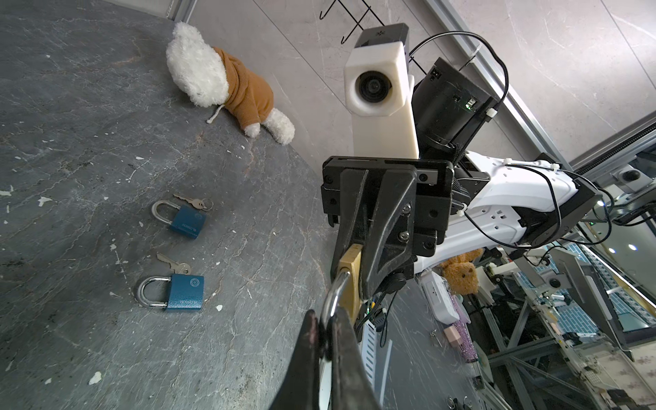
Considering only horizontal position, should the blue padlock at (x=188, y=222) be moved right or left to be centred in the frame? right
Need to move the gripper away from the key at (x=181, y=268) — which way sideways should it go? right
